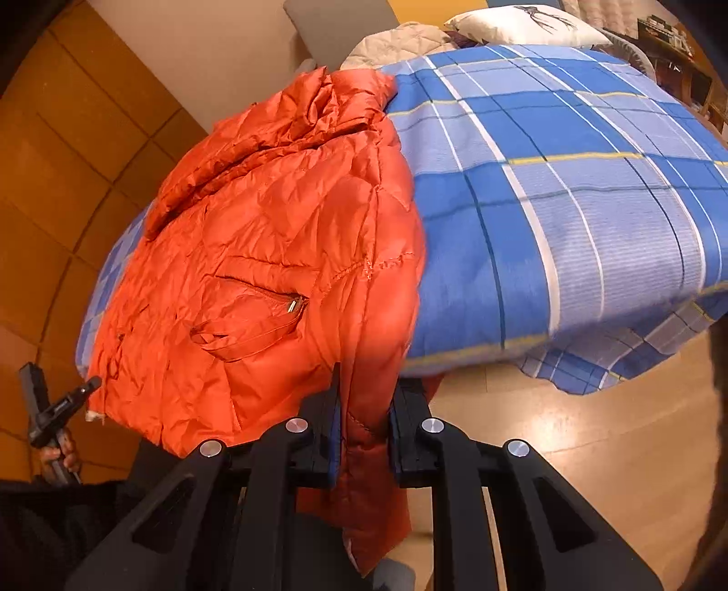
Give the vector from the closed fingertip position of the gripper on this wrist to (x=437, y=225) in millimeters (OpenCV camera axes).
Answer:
(53, -95, 69)

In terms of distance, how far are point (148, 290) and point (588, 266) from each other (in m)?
0.442

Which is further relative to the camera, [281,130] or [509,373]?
[509,373]

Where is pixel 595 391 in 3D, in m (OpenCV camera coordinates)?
(0.523, 0.197, 0.454)

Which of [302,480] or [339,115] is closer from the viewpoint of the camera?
[302,480]

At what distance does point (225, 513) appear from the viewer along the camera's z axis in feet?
0.159

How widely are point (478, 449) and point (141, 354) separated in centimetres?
30.8

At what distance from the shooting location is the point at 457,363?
0.629ft

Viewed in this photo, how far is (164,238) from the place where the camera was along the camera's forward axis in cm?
32.9

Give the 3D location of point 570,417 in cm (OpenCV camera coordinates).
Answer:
(49.6, 27.2, 50.1)

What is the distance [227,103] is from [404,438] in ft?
6.285

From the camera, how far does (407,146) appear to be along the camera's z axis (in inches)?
10.10

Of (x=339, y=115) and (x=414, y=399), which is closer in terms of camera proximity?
(x=414, y=399)

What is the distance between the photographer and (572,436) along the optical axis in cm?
47.9

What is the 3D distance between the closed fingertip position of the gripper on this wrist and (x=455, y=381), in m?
0.597

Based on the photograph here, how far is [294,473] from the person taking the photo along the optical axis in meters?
0.061

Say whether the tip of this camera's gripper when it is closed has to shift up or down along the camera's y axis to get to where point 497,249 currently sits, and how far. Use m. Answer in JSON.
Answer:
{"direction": "up", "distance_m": 0.074}

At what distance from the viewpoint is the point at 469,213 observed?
192 mm

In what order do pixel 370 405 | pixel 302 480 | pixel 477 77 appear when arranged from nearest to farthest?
pixel 302 480, pixel 370 405, pixel 477 77

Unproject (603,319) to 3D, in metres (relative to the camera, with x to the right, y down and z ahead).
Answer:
(0.163, 0.010, 0.140)

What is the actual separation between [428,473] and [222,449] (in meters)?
0.056

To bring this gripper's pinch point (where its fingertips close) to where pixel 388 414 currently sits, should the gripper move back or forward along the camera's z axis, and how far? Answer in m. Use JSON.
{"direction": "back", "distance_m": 0.040}

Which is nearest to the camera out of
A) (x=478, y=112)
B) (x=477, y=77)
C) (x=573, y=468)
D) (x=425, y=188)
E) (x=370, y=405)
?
(x=370, y=405)

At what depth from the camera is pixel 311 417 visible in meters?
0.080

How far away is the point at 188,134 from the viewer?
1.247 m

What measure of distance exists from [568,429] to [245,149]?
81.8cm

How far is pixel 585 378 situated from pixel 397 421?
0.616 m
